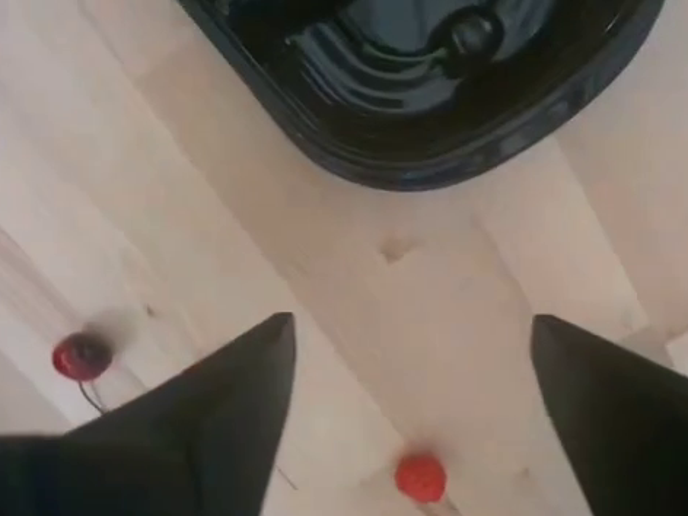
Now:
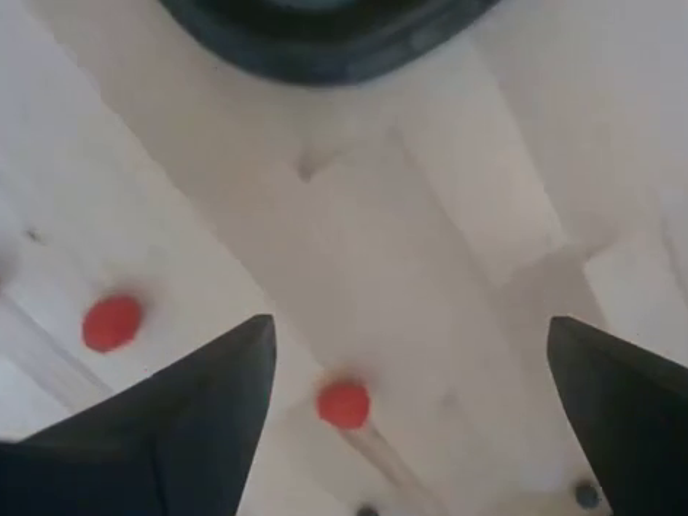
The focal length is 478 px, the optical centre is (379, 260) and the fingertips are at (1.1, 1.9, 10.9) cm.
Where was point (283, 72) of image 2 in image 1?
[379, 180]
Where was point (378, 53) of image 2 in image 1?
[464, 161]
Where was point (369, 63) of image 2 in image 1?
[457, 169]
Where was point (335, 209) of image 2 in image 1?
[420, 292]
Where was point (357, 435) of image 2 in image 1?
[434, 508]
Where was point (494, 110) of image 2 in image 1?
[578, 201]
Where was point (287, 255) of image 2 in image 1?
[372, 332]
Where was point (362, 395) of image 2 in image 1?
[438, 470]
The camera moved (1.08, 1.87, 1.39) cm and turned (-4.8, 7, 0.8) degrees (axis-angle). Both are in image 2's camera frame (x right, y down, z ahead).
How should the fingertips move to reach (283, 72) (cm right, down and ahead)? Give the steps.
In image 1: (379, 180)
Lens distortion: small
Without the rotation = (379, 180) rotated by (4.8, -7, -0.8) degrees = (318, 138)
Parallax in y = 138 - 72 = 66 px
Pixels from centre = 138 - 260 = -122 px
Depth = (focal length * move down - pixels from centre * move ahead) / parallax = (478 * 1.87 - (-122) * 1.39) / 66 = (893.86 - (-169.58)) / 66 = 1063.44 / 66 = 16.1 cm
Right of the camera = (x - centre x) * depth / focal length = (283 - 379) * 16.1 / 478 = -3.2 cm
Down from the camera = (y - centre y) * depth / focal length = (72 - 260) * 16.1 / 478 = -6.3 cm
From the fingertips = (right, down, depth) - fingertips = (-3.2, -6.3, 16.1) - (1.1, 1.9, 10.9) = (-4.3, -8.2, 5.2) cm
Between the fingers? no
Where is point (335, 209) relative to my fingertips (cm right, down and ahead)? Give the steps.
In image 1: (420, 292)
Lens distortion: small
Without the rotation = (420, 292) rotated by (4.8, -7, -0.8) degrees = (362, 252)
Parallax in y = 252 - 209 = 43 px
Pixels from centre = 252 - 260 = -8 px
Depth = (focal length * move down - pixels from centre * move ahead) / parallax = (478 * 1.87 - (-8) * 1.39) / 43 = (893.86 - (-11.12)) / 43 = 904.98 / 43 = 21.0 cm
Right of the camera = (x - centre x) * depth / focal length = (335 - 379) * 21.0 / 478 = -1.9 cm
Down from the camera = (y - centre y) * depth / focal length = (209 - 260) * 21.0 / 478 = -2.2 cm
From the fingertips = (right, down, depth) - fingertips = (-1.9, -2.2, 21.0) - (1.1, 1.9, 10.9) = (-3.0, -4.1, 10.1) cm
Between the fingers? no
